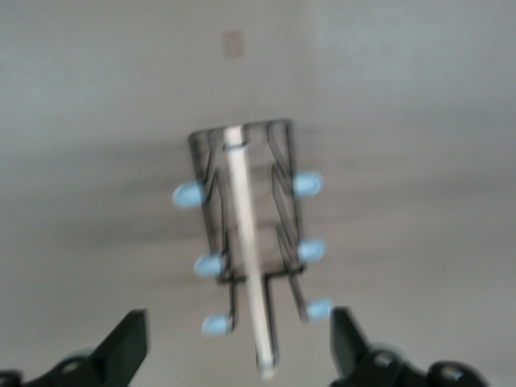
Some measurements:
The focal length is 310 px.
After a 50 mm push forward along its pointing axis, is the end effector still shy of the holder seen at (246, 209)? yes
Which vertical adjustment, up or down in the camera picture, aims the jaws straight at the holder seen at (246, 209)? Shift up, then it points at the holder seen at (246, 209).
